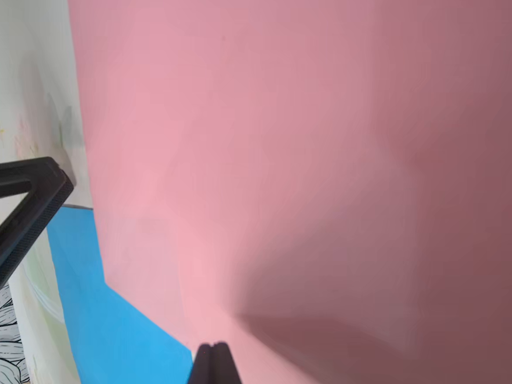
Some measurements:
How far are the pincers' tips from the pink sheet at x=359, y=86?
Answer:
My estimate: 3.3 inches.
